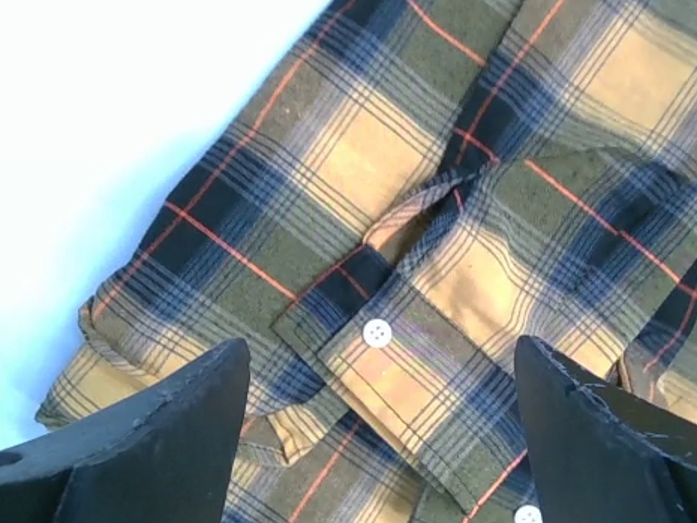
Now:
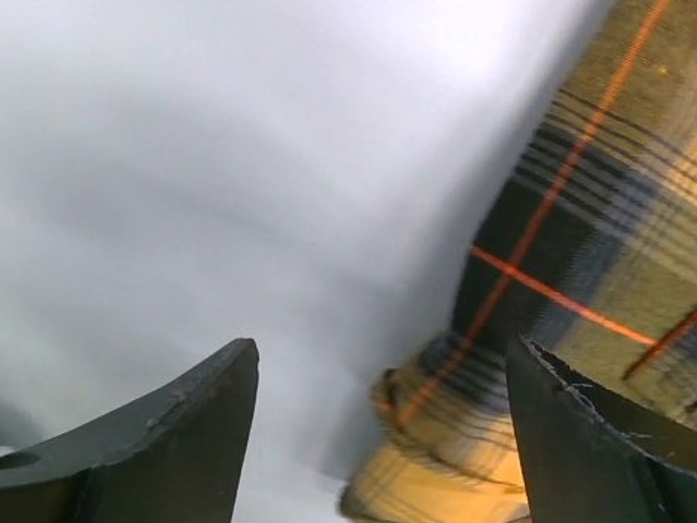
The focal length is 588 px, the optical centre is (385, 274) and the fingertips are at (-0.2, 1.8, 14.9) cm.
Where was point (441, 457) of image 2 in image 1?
[119, 351]
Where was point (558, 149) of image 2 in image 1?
[225, 147]
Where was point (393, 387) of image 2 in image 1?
[93, 296]
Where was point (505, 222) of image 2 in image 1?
[188, 187]
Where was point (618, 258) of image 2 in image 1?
[258, 220]
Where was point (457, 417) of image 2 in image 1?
[134, 315]
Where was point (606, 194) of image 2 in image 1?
[250, 176]
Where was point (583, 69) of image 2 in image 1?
[247, 107]
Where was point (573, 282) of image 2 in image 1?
[227, 230]
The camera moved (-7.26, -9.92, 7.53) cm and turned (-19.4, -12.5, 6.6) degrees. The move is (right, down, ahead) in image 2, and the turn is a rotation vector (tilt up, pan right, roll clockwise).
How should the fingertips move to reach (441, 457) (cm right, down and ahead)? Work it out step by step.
Same point in image 1: (119, 351)
Lens distortion: small
With the camera's turn undone = (119, 351) rotated by (19.4, 12.5, -6.6) degrees = (260, 172)
Shift in y = 172 - 457 = -285 px
Pixels from centre = 172 - 274 = -102 px
Depth = (focal length * move down - pixels from centre * move ahead) / shift = (588 * (-9.92) - (-102) * 7.53) / (-285) = (-5832.96 - (-768.06)) / (-285) = -5064.9 / (-285) = 17.8 cm
Right of the camera = (x - centre x) * depth / focal length = (441 - 385) * 17.8 / 588 = 1.7 cm
Down from the camera = (y - centre y) * depth / focal length = (457 - 274) * 17.8 / 588 = 5.5 cm
From the fingertips = (right, down, depth) - fingertips = (1.7, 5.5, 17.8) - (-0.2, 1.8, 14.9) = (1.9, 3.7, 2.9) cm
Is that point where the fingertips would close? no
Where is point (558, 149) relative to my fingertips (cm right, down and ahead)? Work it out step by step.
Same point in image 1: (225, 147)
Lens distortion: small
With the camera's turn undone = (225, 147) rotated by (19.4, 12.5, -6.6) degrees = (319, -62)
Shift in x = 319 - 558 = -239 px
Pixels from centre = 319 - 385 = -66 px
Depth = (focal length * move right - pixels from centre * move ahead) / shift = (588 * (-7.26) - (-66) * 7.53) / (-239) = (-4268.88 - (-496.98)) / (-239) = -3771.9 / (-239) = 15.8 cm
Right of the camera = (x - centre x) * depth / focal length = (558 - 385) * 15.8 / 588 = 4.6 cm
Down from the camera = (y - centre y) * depth / focal length = (149 - 274) * 15.8 / 588 = -3.4 cm
From the fingertips = (right, down, depth) - fingertips = (4.6, -3.4, 15.8) - (-0.2, 1.8, 14.9) = (4.8, -5.2, 0.9) cm
Is that point where the fingertips would close? no
